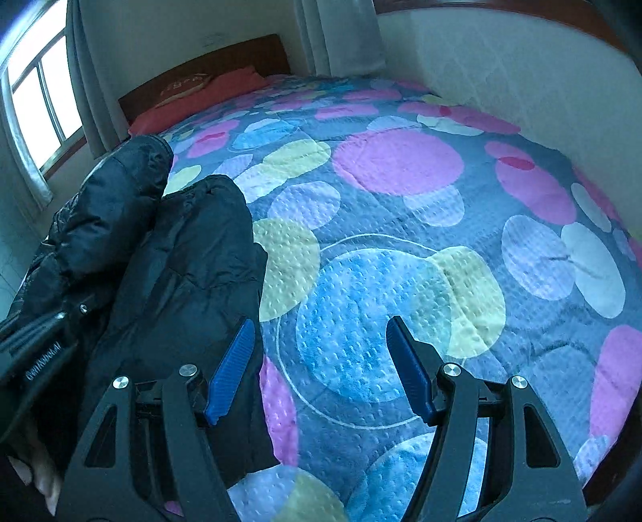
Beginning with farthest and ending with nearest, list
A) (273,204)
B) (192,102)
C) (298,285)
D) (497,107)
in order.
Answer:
(192,102) > (497,107) > (273,204) > (298,285)

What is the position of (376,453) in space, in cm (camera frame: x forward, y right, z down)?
(10.4, 3.0, 10.7)

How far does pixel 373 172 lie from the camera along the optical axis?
25.9cm

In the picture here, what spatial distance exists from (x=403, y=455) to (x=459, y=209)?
0.20 m

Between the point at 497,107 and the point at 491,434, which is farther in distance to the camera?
the point at 497,107

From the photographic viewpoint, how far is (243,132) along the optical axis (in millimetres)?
472

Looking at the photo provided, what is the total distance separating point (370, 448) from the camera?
0.11 m

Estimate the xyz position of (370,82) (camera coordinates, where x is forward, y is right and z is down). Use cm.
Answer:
(60.4, 14.6, -54.1)

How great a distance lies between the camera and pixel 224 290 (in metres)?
0.17

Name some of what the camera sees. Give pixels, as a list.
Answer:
- white wall (522,72)

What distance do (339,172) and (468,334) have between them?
0.21 m

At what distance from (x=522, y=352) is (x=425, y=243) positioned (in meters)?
0.11

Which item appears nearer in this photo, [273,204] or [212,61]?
[273,204]

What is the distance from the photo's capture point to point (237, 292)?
6.68 inches

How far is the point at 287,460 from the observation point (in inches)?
4.20

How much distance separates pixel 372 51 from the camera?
19.19 inches

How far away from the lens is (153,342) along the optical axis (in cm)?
13.3

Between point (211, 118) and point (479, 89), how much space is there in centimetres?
82.4
